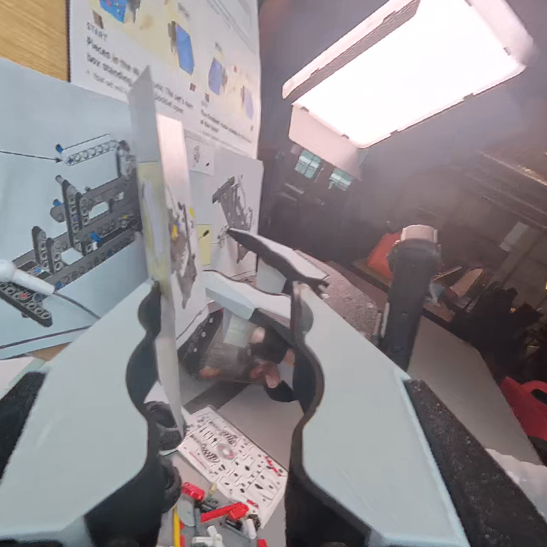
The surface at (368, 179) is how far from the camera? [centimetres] 79.4cm
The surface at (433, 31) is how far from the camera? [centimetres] 58.3cm
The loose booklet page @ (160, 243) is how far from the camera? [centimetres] 15.8cm
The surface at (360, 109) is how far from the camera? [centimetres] 72.9cm
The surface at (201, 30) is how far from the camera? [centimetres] 33.1cm
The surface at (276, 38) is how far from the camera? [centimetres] 394.6cm
